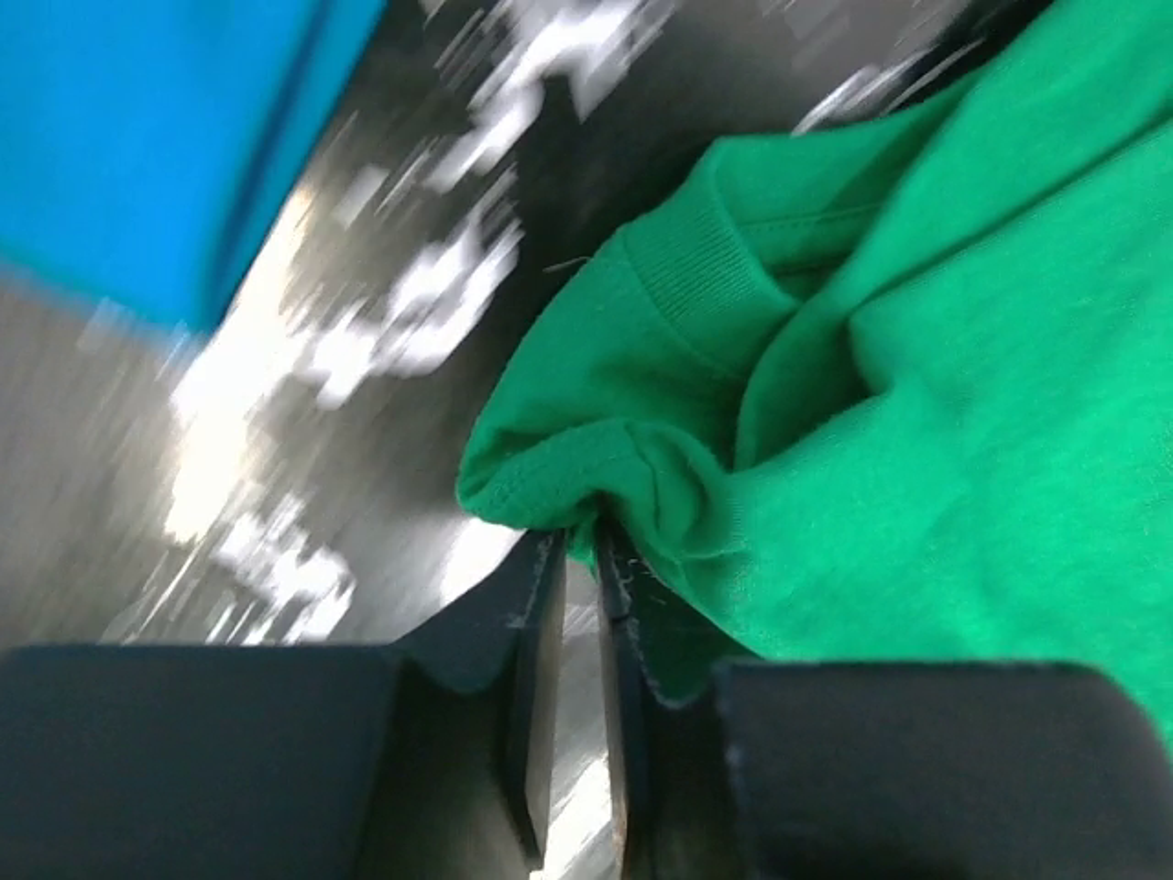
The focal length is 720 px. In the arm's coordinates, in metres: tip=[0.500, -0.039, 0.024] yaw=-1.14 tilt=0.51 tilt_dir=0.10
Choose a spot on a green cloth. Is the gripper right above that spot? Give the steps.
Green cloth: pixel (856, 384)
Going straight down, the gripper lands at: (580, 539)
Offset right in the picture: about 0.052 m
Offset up in the picture: about 0.034 m
Picture right, in the arm's axes = (cos(yaw), sin(yaw)) = (cos(-1.14), sin(-1.14)) = (0.418, -0.909)
Picture up, in the arm's axes = (-sin(yaw), cos(yaw)) = (0.909, 0.418)
Move = offset right * picture right + offset up * picture up = 0.052 * (0.418, -0.909) + 0.034 * (0.909, 0.418) = (0.053, -0.033) m
Goal = tip + move = (0.500, -0.039) + (0.053, -0.033) = (0.553, -0.072) m
Distance to move = sqrt(0.053^2 + (-0.033)^2) = 0.062 m
Lined up (within 0.02 m)? 0.062 >= 0.02, so no
